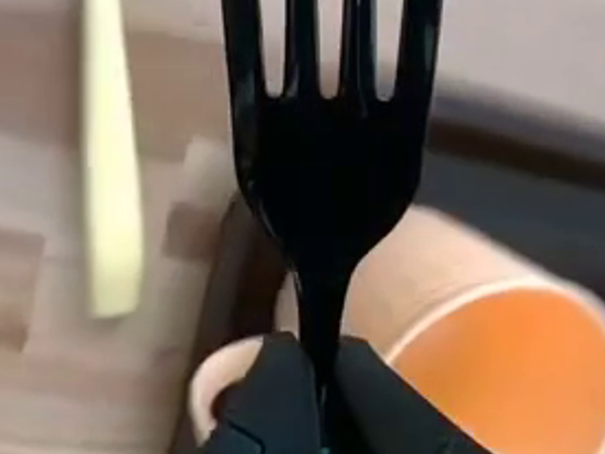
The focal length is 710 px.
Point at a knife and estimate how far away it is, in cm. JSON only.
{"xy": [110, 132], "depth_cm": 22.5}
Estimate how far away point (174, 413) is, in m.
0.278
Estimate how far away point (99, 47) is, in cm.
21.9
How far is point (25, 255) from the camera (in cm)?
24.2
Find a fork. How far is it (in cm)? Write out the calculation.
Pixel: (329, 150)
Edges: (231, 123), (426, 123)
Apparent size = 426 - 231 = 195 px
Actual size ≈ 2.6 cm
Depth = focal length * actual size / apparent size = 710 * 2.6 / 195 = 9.5 cm
